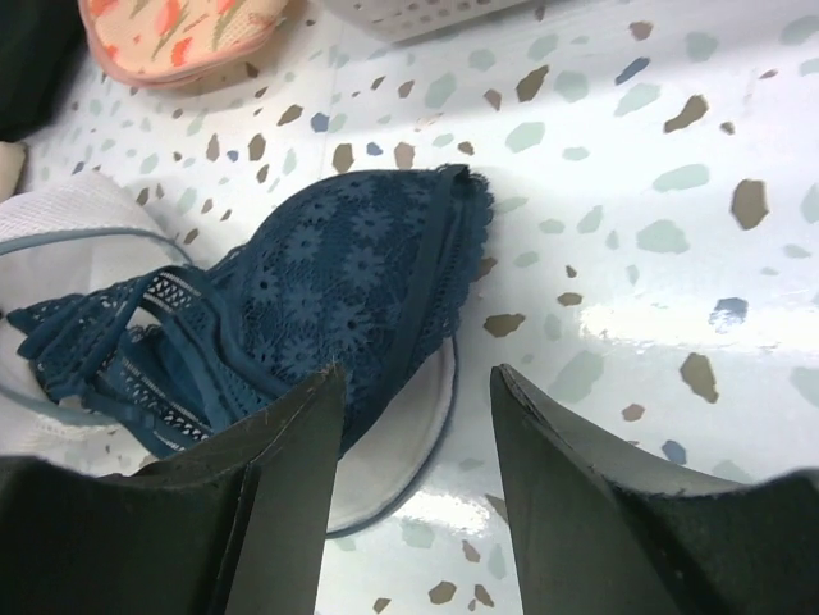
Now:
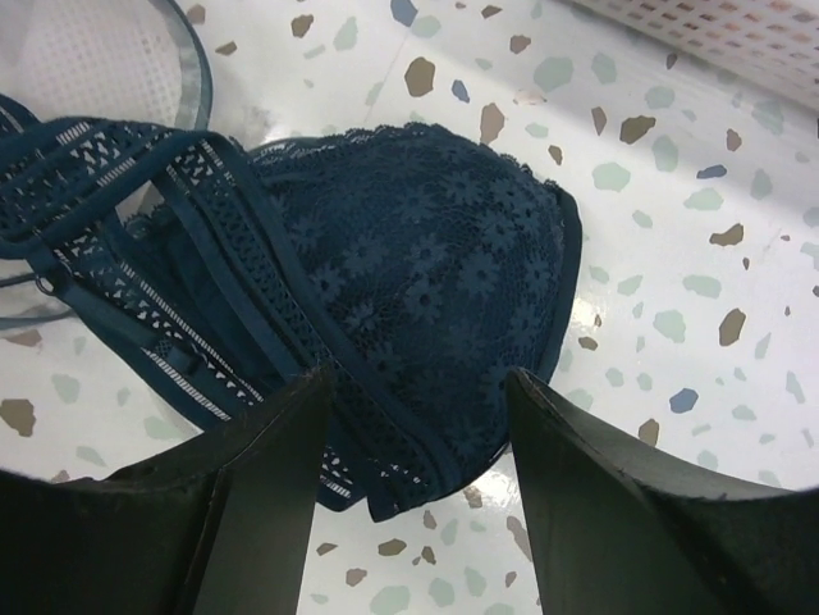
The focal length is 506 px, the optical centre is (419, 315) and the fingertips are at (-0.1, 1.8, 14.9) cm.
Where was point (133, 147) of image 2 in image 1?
[123, 295]
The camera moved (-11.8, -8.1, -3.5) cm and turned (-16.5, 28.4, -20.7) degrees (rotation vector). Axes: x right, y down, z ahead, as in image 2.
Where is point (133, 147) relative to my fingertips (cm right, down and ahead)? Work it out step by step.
Same point in image 1: (123, 295)
Lens distortion: small
With the camera's turn undone = (123, 295) rotated by (16.5, -28.4, 20.7) degrees = (-402, -197)
Shift in x = -402 - 133 = -535 px
Pixels from centre = -402 - 419 = -821 px
Depth = (focal length × move right - pixels from centre × move ahead) / shift = (506 × (-11.8) - (-821) × (-3.5)) / (-535) = (-5970.8 - 2873.5) / (-535) = -8844.3 / (-535) = 16.5 cm
Right of the camera ≈ -9.5 cm
Down from the camera ≈ -5.5 cm
Offset = (right, down, depth) - fingertips = (-9.5, -5.5, 16.5) - (-0.1, 1.8, 14.9) = (-9.4, -7.3, 1.6) cm
Is that point where the fingertips would close? no
